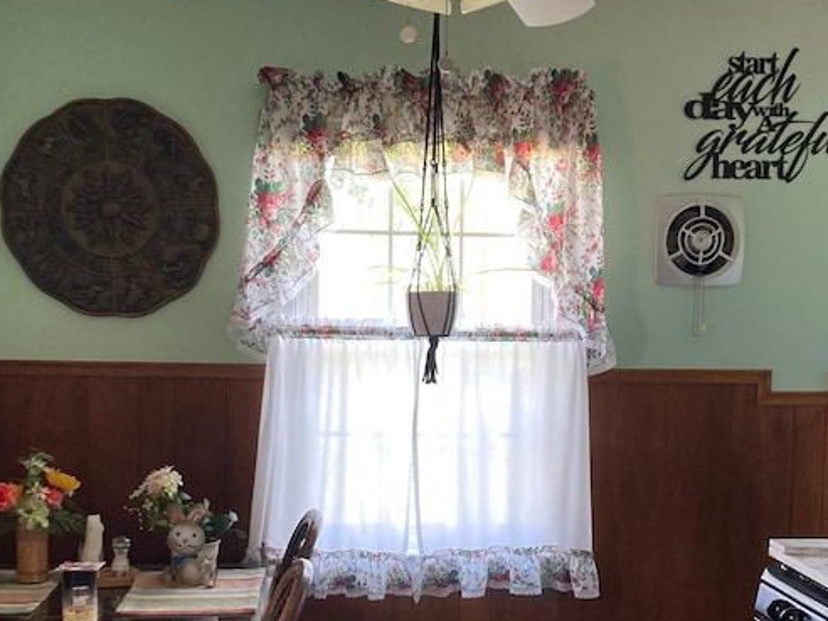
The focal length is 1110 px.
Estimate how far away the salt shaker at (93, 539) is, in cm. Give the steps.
Opposite edges: (94, 514), (90, 563)
True size ≈ 13.7 cm
Size in pixels = √((94 − 90)² + (563 − 514)²) = 49 px
Distance = focal length × true size / size in pixels = 1110 × 13.7 / 49 = 310.3 cm
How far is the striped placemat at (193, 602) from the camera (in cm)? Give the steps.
Opposite edges: (119, 600), (266, 595)
True size ≈ 37.9 cm
Size in pixels = √((266 − 119)² + (600 − 595)²) = 147 px
Distance = focal length × true size / size in pixels = 1110 × 37.9 / 147 = 286.2 cm
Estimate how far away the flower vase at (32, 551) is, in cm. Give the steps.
Opposite edges: (33, 528), (32, 583)
True size ≈ 15.0 cm
Size in pixels = √((33 − 32)² + (583 − 528)²) = 55 px
Distance = focal length × true size / size in pixels = 1110 × 15.0 / 55 = 302.7 cm
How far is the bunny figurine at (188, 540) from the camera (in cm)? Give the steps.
Opposite edges: (193, 504), (191, 586)
True size ≈ 22.2 cm
Size in pixels = √((193 − 191)² + (586 − 504)²) = 82 px
Distance = focal length × true size / size in pixels = 1110 × 22.2 / 82 = 300.5 cm
